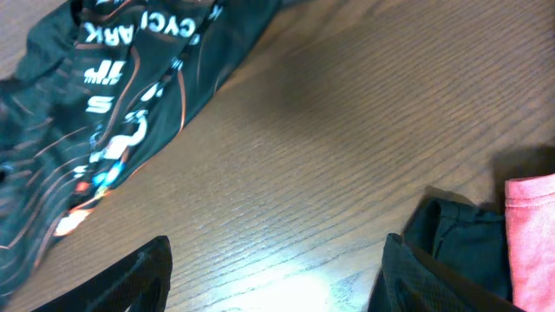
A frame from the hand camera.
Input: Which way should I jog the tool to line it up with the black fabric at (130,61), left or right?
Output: Left.
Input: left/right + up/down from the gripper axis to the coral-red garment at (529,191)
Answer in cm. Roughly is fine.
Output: Right: 17 centimeters, then down: 3 centimeters.
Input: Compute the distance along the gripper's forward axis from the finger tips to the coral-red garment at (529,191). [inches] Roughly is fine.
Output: 3 inches.
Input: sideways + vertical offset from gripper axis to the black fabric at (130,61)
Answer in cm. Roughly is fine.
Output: Left: 12 centimeters, then up: 5 centimeters.
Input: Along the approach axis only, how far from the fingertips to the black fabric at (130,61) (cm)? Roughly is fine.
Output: 16 centimeters.
